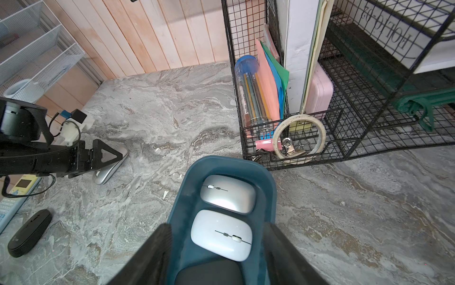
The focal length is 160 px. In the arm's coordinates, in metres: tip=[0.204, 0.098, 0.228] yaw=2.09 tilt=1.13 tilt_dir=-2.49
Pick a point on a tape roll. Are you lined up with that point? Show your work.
Tape roll: pixel (300, 138)
Going straight down, the gripper lands at: (255, 255)
Offset right in the image ≈ 0.125 m
Offset up in the image ≈ 0.196 m
Image right, in the arm's axes = (cos(yaw), sin(yaw)) = (cos(2.09), sin(2.09)) = (-0.496, 0.868)
Image up, in the arm's axes = (-sin(yaw), cos(yaw)) = (-0.868, -0.496)
Move = offset right · image right + offset up · image up = 0.125 · (-0.496, 0.868) + 0.196 · (-0.868, -0.496) = (-0.232, 0.011) m
Goal = tip + move = (0.204, 0.098) + (-0.232, 0.011) = (-0.028, 0.109) m
Distance to move = √((-0.232)² + 0.011²) = 0.232 m
Lined up (within 0.02 m)? 0.232 ≥ 0.02, so no
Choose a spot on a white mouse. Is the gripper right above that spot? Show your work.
White mouse: pixel (221, 234)
Going straight down, the gripper lands at: (255, 255)
Offset right in the image ≈ -0.050 m
Offset up in the image ≈ 0.026 m
Image right, in the arm's axes = (cos(yaw), sin(yaw)) = (cos(2.09), sin(2.09)) = (-0.496, 0.868)
Image up, in the arm's axes = (-sin(yaw), cos(yaw)) = (-0.868, -0.496)
Move = offset right · image right + offset up · image up = -0.050 · (-0.496, 0.868) + 0.026 · (-0.868, -0.496) = (0.002, -0.056) m
Goal = tip + move = (0.204, 0.098) + (0.002, -0.056) = (0.206, 0.042) m
Distance to move = √(0.002² + (-0.056)²) = 0.056 m
Lined up (within 0.02 m)? 0.056 ≥ 0.02, so no
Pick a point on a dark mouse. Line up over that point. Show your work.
Dark mouse: pixel (209, 273)
Going straight down, the gripper lands at: (255, 255)
Offset right in the image ≈ -0.072 m
Offset up in the image ≈ -0.022 m
Image right, in the arm's axes = (cos(yaw), sin(yaw)) = (cos(2.09), sin(2.09)) = (-0.496, 0.868)
Image up, in the arm's axes = (-sin(yaw), cos(yaw)) = (-0.868, -0.496)
Move = offset right · image right + offset up · image up = -0.072 · (-0.496, 0.868) + (-0.022) · (-0.868, -0.496) = (0.055, -0.052) m
Goal = tip + move = (0.204, 0.098) + (0.055, -0.052) = (0.259, 0.046) m
Distance to move = √(0.055² + (-0.052)²) = 0.076 m
Lined up before moving (within 0.02 m)? 0.076 ≥ 0.02, so no
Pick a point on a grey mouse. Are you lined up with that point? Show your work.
Grey mouse: pixel (227, 195)
Going straight down, the gripper lands at: (255, 255)
Offset right in the image ≈ -0.037 m
Offset up in the image ≈ 0.087 m
Image right, in the arm's axes = (cos(yaw), sin(yaw)) = (cos(2.09), sin(2.09)) = (-0.496, 0.868)
Image up, in the arm's axes = (-sin(yaw), cos(yaw)) = (-0.868, -0.496)
Move = offset right · image right + offset up · image up = -0.037 · (-0.496, 0.868) + 0.087 · (-0.868, -0.496) = (-0.057, -0.075) m
Goal = tip + move = (0.204, 0.098) + (-0.057, -0.075) = (0.147, 0.023) m
Distance to move = √((-0.057)² + (-0.075)²) = 0.094 m
Lined up (within 0.02 m)? 0.094 ≥ 0.02, so no
